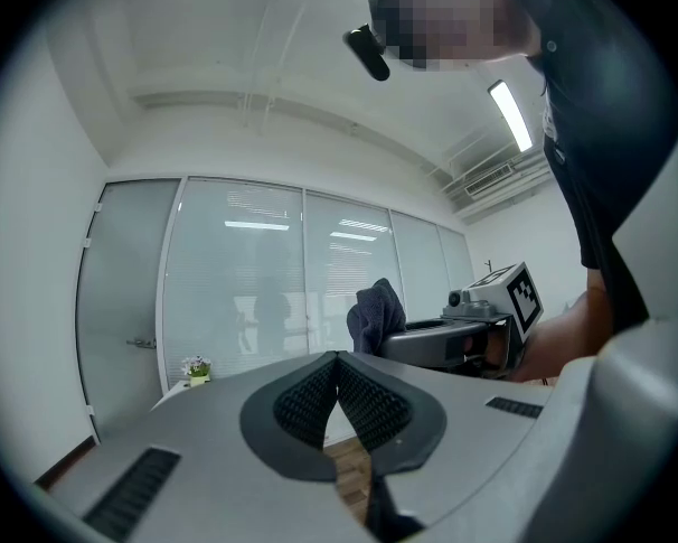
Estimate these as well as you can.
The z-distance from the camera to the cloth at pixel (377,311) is 0.11 metres.
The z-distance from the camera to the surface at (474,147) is 1.82 metres.
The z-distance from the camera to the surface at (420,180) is 2.42 metres.
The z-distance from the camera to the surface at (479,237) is 2.54 metres.
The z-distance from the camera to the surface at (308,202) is 1.50 metres.
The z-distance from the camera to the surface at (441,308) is 1.95 metres.
